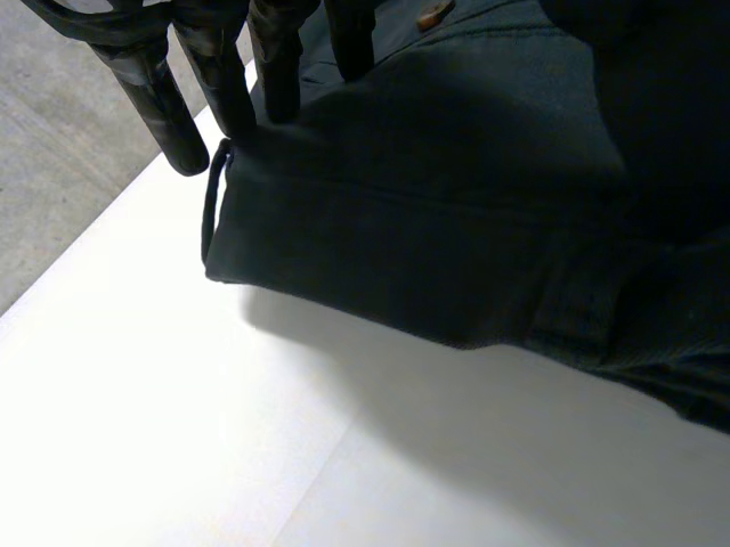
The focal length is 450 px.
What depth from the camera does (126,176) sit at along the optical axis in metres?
0.561

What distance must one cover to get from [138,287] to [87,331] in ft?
0.151

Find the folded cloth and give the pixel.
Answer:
(456, 217)

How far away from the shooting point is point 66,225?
0.531 meters

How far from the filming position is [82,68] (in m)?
0.512

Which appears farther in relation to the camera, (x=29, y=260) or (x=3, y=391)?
(x=29, y=260)

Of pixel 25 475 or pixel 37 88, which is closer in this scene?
pixel 25 475

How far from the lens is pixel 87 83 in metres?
0.518

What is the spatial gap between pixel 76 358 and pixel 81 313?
0.065 m

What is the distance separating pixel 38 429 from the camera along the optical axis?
0.241 metres

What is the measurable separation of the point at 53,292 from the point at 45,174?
17.0 centimetres

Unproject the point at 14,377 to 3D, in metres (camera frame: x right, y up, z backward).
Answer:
(-0.253, -0.072, -0.319)

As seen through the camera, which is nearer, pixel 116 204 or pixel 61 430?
pixel 61 430

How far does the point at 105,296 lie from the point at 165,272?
3.00 inches

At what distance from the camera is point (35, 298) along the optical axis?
45.7cm

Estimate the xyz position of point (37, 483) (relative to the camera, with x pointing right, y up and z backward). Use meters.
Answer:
(-0.152, -0.096, -0.205)

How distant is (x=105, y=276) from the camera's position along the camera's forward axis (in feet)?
1.162

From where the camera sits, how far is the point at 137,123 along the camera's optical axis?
0.558 meters
